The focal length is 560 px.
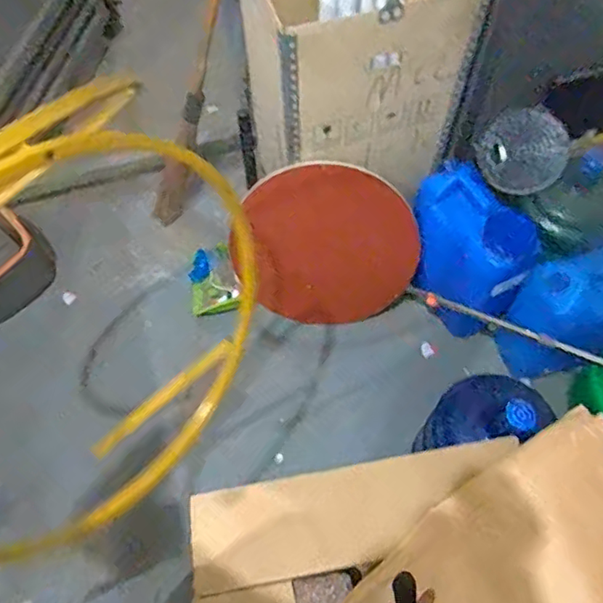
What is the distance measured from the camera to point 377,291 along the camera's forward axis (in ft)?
5.051

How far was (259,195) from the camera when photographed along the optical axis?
4.550ft

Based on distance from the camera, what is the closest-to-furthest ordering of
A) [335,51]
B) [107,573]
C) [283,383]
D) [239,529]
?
[239,529], [335,51], [107,573], [283,383]

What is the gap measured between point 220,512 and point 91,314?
2.989 feet

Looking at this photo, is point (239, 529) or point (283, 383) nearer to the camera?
point (239, 529)

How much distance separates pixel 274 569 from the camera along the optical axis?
0.878 m

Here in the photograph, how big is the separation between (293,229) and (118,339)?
0.604 meters

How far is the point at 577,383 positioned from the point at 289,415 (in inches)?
29.41

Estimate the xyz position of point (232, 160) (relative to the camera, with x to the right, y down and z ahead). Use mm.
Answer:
(-221, -449, 1767)

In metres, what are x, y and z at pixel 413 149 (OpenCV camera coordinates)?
(0.280, -0.381, 1.394)

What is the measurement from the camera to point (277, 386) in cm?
151.4

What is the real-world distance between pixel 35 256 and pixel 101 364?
0.361 metres

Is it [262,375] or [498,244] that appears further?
[262,375]

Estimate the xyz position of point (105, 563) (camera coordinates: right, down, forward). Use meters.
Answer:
(-0.467, 0.624, 1.325)

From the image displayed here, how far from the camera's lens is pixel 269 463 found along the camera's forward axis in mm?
1451

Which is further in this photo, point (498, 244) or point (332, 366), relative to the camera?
point (332, 366)

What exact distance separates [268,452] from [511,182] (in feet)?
3.030

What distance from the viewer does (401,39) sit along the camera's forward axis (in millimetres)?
1114

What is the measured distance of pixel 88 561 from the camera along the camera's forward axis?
1.326 meters

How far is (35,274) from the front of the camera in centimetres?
161.5

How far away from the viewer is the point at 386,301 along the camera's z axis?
1.547m

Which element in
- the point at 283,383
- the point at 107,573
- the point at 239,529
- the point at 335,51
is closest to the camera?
the point at 239,529

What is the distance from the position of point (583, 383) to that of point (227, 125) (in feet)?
4.112
